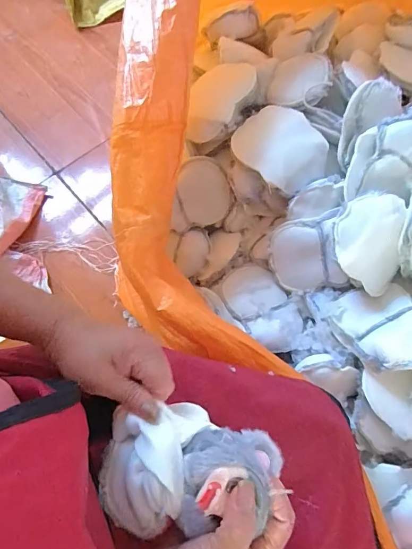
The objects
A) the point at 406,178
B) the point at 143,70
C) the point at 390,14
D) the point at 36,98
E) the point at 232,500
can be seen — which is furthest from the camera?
the point at 36,98

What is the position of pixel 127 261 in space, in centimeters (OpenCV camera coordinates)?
(-11.8, -2.0, 56.4)

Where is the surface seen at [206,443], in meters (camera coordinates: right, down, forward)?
(0.001, 0.136, 0.301)

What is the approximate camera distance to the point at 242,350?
0.57m

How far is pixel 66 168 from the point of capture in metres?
1.05

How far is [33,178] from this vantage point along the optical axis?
1037mm

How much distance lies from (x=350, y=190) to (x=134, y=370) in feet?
1.59

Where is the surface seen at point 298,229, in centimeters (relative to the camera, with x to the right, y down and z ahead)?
(16.6, -8.2, 67.4)

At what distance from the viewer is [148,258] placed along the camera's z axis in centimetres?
59.6

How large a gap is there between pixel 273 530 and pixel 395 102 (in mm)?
715

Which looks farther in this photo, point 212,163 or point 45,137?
point 45,137

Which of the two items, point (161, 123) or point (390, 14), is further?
point (390, 14)

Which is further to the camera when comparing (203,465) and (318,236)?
(318,236)

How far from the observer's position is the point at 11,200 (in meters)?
0.94

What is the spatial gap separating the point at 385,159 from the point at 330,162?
0.432ft

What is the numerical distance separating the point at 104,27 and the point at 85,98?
328mm

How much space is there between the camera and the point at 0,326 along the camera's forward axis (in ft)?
1.12

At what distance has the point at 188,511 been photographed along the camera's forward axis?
11.35 inches

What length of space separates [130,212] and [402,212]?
0.42 meters

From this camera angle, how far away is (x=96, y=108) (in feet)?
3.62

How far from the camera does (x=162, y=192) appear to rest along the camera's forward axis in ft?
1.97

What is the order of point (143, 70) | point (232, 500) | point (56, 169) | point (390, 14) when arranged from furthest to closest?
point (56, 169)
point (390, 14)
point (143, 70)
point (232, 500)

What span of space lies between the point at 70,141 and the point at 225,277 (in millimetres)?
673
